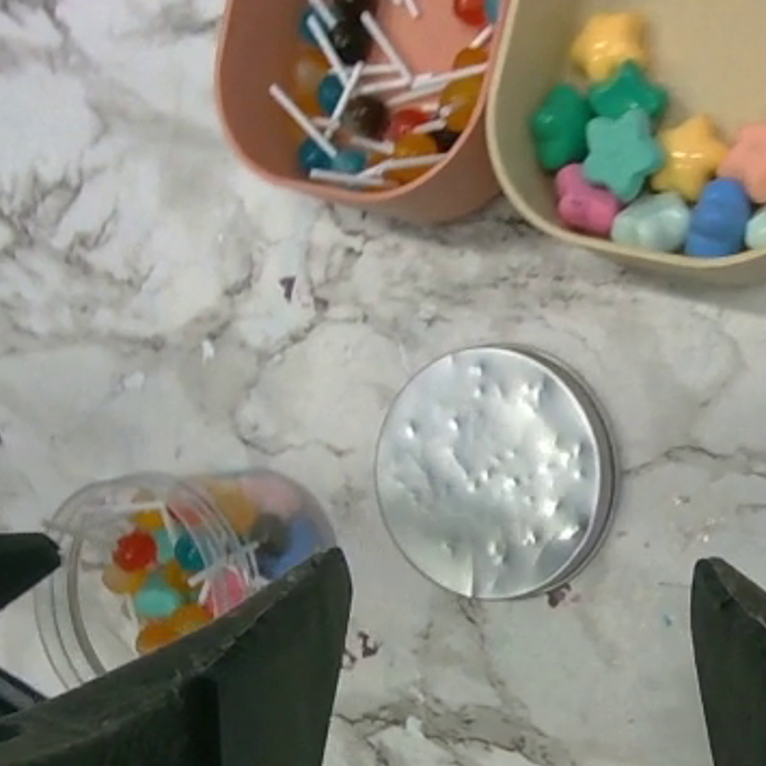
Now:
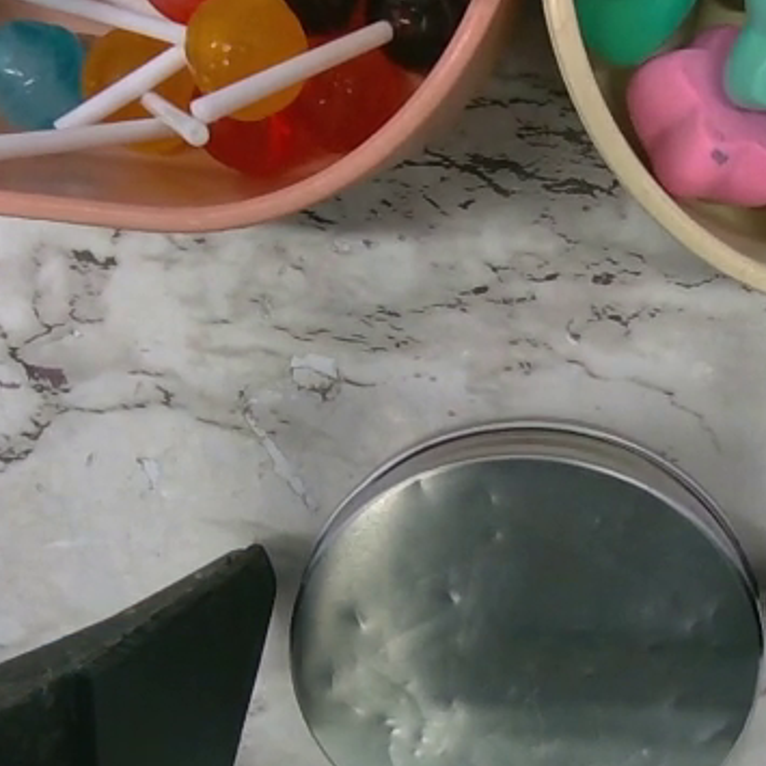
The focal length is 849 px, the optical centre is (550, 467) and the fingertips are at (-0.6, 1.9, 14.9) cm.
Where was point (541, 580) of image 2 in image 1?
[497, 418]
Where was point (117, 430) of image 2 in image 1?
[341, 331]
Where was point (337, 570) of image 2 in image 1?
[408, 400]
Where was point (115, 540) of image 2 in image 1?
[325, 387]
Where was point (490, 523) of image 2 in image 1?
[479, 383]
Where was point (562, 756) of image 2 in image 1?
[494, 532]
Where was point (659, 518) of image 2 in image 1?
[555, 392]
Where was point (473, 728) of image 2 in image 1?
[455, 505]
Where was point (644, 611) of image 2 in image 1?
[543, 445]
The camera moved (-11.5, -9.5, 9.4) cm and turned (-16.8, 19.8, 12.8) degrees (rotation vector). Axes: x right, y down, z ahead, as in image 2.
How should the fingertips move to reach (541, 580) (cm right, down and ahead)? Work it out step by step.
In image 1: (497, 418)
Lens distortion: small
Without the rotation = (497, 418) rotated by (16.8, -19.8, -12.8) degrees = (127, 191)
Parallax in x = 127 - 541 = -414 px
Pixels from centre = 127 - 550 = -423 px
Depth = (focal length · move right - pixels from centre · move ahead) / parallax = (849 · (-11.5) - (-423) · 9.4) / (-414) = (-9763.5 - (-3976.2)) / (-414) = -5787.3 / (-414) = 14.0 cm
Right of the camera = (x - centre x) · depth / focal length = (541 - 550) · 14.0 / 849 = -0.1 cm
Down from the camera = (y - centre y) · depth / focal length = (580 - 467) · 14.0 / 849 = 1.9 cm
From the fingertips = (right, down, depth) - fingertips = (-0.1, 1.9, 14.0) - (-0.6, 1.9, 14.9) = (0.5, 0.0, -0.9) cm
Between the fingers? yes
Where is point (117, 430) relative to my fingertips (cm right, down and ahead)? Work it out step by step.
In image 1: (341, 331)
Lens distortion: small
Without the rotation = (341, 331) rotated by (16.8, -19.8, -12.8) degrees = (-124, 108)
Parallax in y = 108 - 430 = -322 px
Pixels from centre = 108 - 467 = -359 px
Depth = (focal length · move down - pixels from centre · move ahead) / parallax = (849 · (-9.5) - (-359) · 9.4) / (-322) = (-8065.5 - (-3374.6)) / (-322) = -4690.9 / (-322) = 14.6 cm
Right of the camera = (x - centre x) · depth / focal length = (117 - 550) · 14.6 / 849 = -7.4 cm
Down from the camera = (y - centre y) · depth / focal length = (430 - 467) · 14.6 / 849 = -0.6 cm
From the fingertips = (right, down, depth) - fingertips = (-7.4, -0.6, 14.6) - (-0.6, 1.9, 14.9) = (-6.8, -2.5, -0.3) cm
Between the fingers? no
